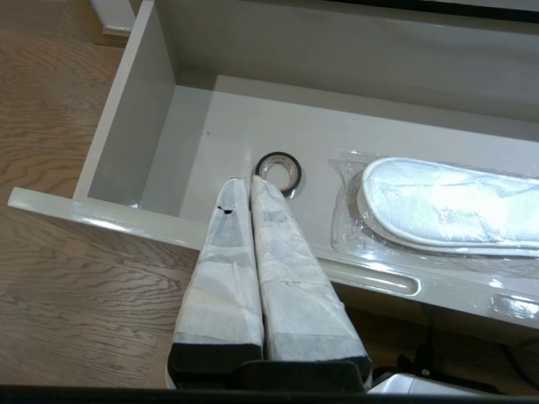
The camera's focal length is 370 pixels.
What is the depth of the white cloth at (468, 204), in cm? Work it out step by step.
Real size: about 11.1 cm
Opposite edges: (460, 252), (474, 170)
Size in pixels = sqrt((474 - 460)^2 + (252 - 170)^2) = 83 px
Distance from the camera = focal length * real size / size in pixels = 370 * 11.1 / 83 = 49.5 cm
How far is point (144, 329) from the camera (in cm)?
87.0
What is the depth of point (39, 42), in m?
1.175
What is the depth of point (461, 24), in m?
0.382
